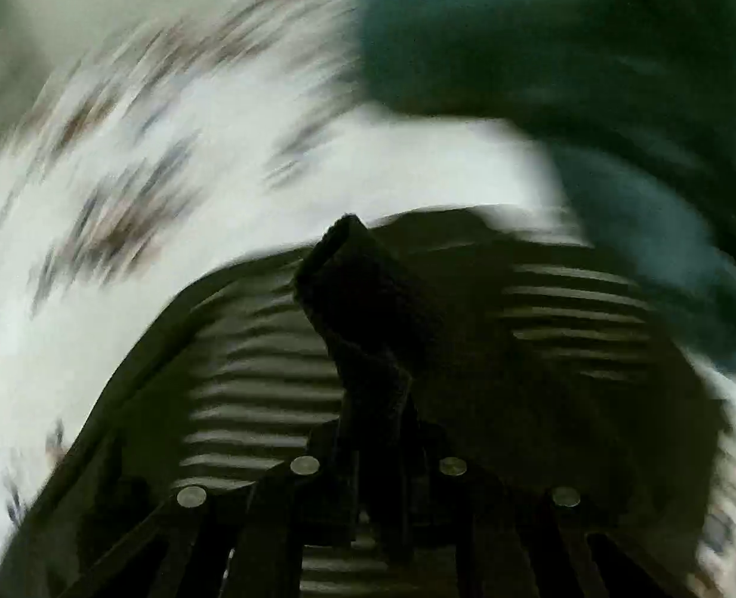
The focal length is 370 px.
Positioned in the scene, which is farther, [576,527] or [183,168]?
[183,168]

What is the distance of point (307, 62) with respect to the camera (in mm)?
277

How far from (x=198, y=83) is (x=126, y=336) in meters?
0.234

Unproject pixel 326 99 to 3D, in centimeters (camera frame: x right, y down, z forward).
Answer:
(-3.2, -15.3, 25.5)

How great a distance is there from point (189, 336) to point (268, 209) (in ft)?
0.283

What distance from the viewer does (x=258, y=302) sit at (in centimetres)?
18.0

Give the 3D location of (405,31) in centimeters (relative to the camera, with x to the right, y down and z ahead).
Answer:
(3.4, -24.7, 27.7)

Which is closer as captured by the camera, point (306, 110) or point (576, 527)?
point (576, 527)

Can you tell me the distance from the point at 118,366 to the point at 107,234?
9.6cm

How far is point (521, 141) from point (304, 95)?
6.74 inches

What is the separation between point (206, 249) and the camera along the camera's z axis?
19.6cm

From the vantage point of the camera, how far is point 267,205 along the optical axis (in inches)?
8.26

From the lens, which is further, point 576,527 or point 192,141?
point 192,141

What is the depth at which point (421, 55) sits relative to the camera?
0.894 feet

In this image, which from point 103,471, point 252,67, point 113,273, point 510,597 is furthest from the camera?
point 252,67

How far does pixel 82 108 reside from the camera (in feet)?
0.851

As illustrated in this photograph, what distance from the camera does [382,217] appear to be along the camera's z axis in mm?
206

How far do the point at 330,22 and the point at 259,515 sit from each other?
413mm

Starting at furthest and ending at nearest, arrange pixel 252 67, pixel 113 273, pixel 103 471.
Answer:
pixel 252 67 > pixel 113 273 > pixel 103 471

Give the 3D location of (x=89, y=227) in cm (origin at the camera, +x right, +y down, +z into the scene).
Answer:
(-19.2, -4.9, 19.9)

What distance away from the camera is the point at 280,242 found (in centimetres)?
19.8

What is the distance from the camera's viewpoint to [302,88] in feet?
0.861

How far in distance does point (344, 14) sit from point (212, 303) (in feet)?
1.130
